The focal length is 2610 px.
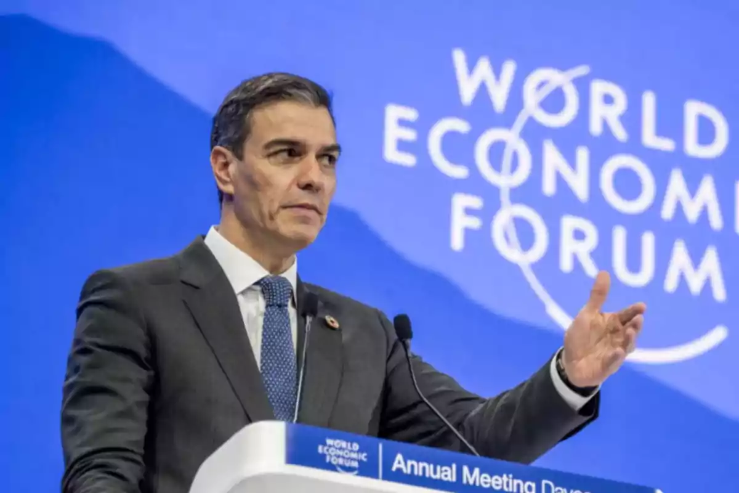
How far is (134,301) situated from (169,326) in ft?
0.27

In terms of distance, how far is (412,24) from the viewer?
23.8 feet

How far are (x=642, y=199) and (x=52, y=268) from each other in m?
2.00

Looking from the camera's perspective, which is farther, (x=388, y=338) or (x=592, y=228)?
(x=592, y=228)

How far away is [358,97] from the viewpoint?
695 centimetres

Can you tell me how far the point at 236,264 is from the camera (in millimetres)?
5211

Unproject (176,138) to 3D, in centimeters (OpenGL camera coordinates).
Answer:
(-48, 27, -649)

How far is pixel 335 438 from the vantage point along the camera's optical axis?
10.5 feet

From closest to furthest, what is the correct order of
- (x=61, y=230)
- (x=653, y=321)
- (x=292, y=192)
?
(x=292, y=192) < (x=61, y=230) < (x=653, y=321)

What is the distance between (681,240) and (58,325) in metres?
2.11

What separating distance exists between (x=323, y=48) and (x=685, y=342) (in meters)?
1.32

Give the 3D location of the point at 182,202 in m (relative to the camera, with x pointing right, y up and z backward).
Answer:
(-0.46, 0.11, -6.42)

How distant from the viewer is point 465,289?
6.91 metres

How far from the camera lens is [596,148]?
7.40 metres

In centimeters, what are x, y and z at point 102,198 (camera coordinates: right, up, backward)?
(-64, 11, -626)

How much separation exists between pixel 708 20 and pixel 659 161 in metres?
0.75

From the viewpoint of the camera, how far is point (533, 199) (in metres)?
7.16

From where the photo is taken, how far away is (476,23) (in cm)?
739

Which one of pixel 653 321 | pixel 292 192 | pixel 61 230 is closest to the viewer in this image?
pixel 292 192

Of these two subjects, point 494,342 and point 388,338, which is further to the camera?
point 494,342

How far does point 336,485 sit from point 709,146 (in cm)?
472

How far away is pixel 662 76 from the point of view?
7785 mm
